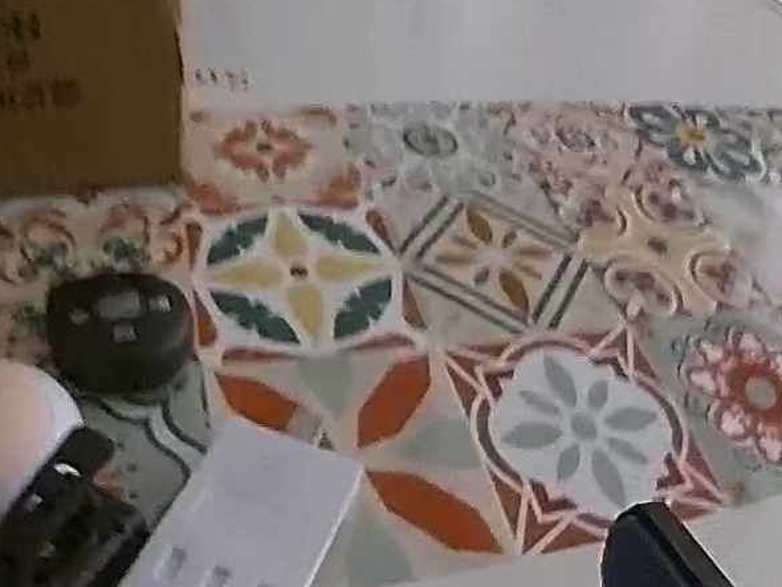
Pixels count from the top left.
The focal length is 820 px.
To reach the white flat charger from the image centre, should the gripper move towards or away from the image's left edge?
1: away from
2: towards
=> 2: towards
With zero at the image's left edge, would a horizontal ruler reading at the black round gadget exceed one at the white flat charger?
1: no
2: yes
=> 1: no
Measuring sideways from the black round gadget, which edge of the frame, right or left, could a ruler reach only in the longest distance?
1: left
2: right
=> 2: right
